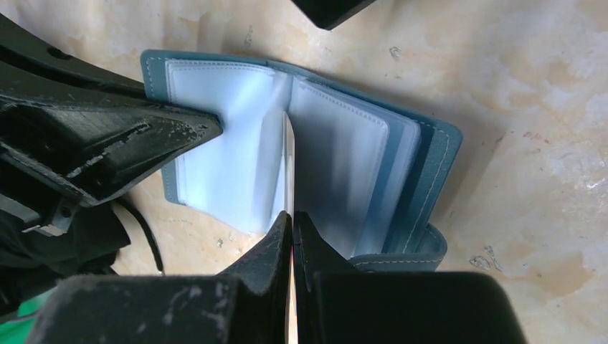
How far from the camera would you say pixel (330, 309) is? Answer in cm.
Around 3.1 cm.
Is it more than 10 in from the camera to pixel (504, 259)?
No.
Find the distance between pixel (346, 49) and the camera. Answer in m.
Around 0.137 m.
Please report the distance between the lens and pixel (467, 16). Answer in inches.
Around 4.3 in.
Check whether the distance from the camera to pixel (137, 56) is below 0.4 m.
Yes.
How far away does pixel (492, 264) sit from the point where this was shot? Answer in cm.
Around 13.0 cm.
